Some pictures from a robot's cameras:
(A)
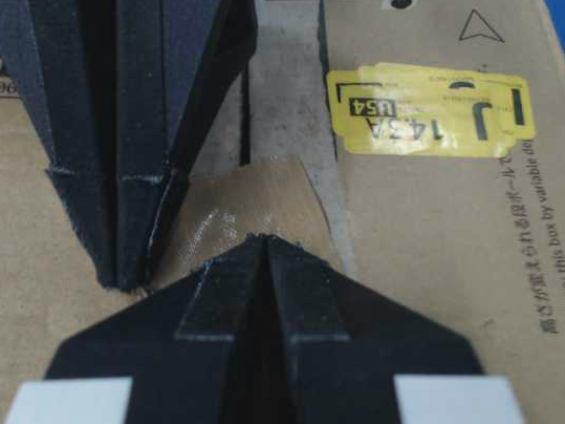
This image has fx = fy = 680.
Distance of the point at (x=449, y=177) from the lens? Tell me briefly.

About 19.3 centimetres from the camera.

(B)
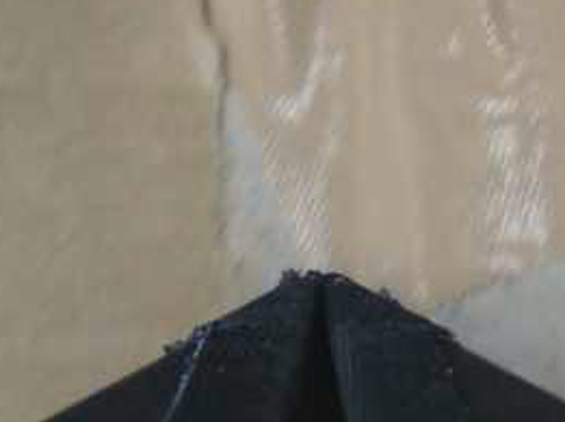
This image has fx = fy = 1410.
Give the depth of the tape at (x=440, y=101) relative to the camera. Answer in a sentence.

I'd estimate 18.8 centimetres.

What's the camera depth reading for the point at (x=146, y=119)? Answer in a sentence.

The depth is 18.7 centimetres.

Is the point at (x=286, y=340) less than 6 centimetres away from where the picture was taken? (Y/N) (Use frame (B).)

N

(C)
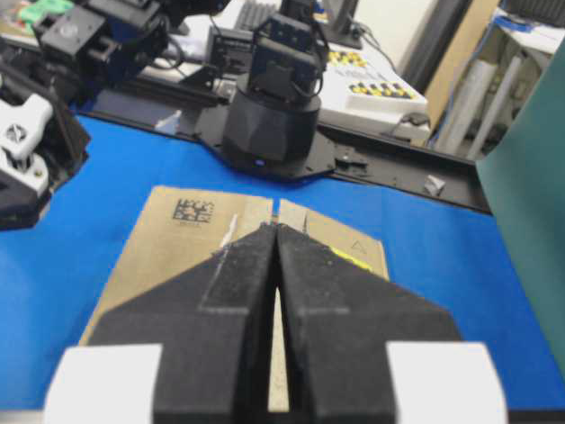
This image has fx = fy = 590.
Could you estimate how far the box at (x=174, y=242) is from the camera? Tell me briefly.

About 44.2 centimetres.

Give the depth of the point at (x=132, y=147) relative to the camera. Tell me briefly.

Roughly 77.7 centimetres.

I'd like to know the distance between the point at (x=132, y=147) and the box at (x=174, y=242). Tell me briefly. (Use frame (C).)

Approximately 37.1 centimetres.

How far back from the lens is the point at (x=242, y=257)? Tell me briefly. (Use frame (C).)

Close to 12.8 centimetres.

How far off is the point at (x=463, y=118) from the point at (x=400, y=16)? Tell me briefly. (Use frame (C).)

approx 59.6 centimetres

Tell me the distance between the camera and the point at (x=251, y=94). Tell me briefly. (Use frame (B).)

18.9 centimetres.

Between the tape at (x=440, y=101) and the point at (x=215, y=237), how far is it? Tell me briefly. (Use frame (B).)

About 3.6 centimetres, straight-line.

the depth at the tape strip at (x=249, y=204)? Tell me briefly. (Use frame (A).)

Approximately 17.4 centimetres.

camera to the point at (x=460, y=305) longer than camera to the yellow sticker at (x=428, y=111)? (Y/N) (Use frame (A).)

N

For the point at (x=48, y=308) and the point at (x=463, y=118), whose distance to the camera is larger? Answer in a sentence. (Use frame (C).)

That's the point at (x=463, y=118).

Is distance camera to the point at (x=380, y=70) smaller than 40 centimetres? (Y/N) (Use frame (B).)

Y

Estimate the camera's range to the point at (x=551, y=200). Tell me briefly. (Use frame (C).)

Maybe 72.8 centimetres.

